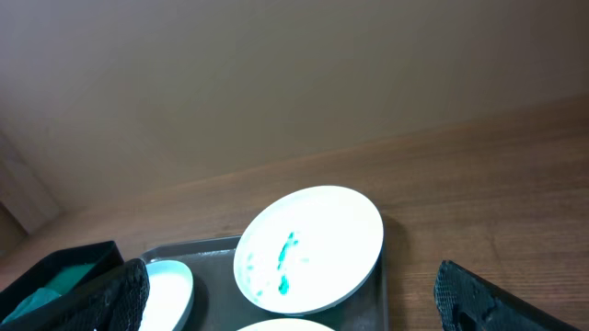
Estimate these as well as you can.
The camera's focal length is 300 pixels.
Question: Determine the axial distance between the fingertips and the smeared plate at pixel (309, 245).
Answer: 22.2 cm from the fingertips.

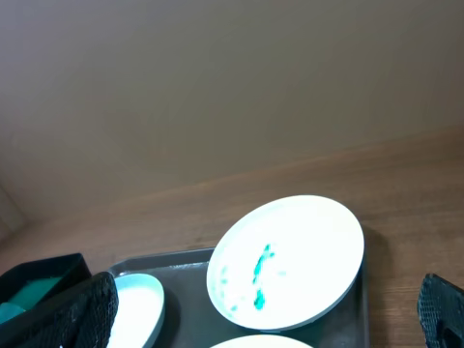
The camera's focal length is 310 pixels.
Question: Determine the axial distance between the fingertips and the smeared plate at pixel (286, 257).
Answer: 22.2 cm from the fingertips.

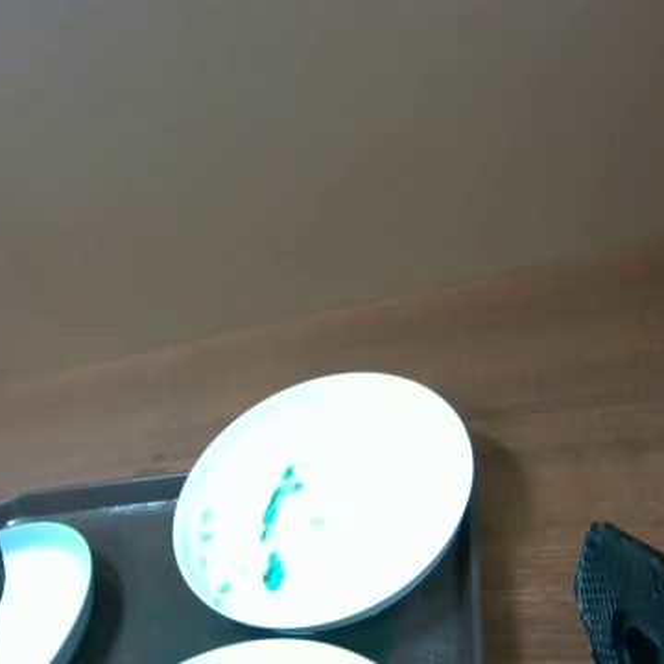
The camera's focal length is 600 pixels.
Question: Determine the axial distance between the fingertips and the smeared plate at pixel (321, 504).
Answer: 21.3 cm from the fingertips.

